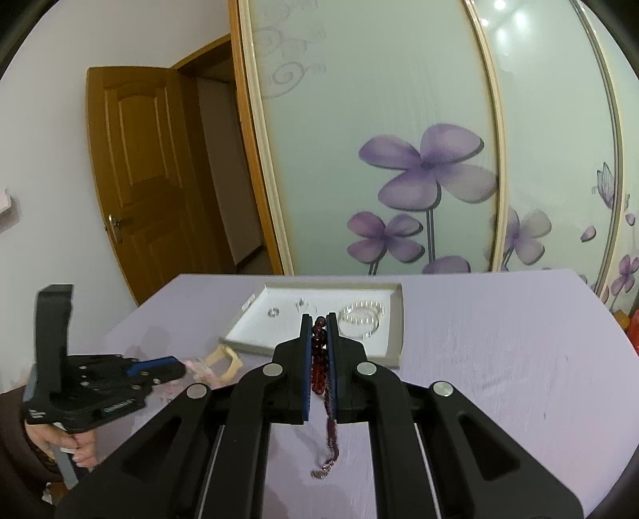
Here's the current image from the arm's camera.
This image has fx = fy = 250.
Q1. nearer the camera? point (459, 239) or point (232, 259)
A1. point (459, 239)

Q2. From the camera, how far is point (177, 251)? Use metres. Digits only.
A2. 1.53

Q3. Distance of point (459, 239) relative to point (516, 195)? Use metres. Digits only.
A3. 0.29

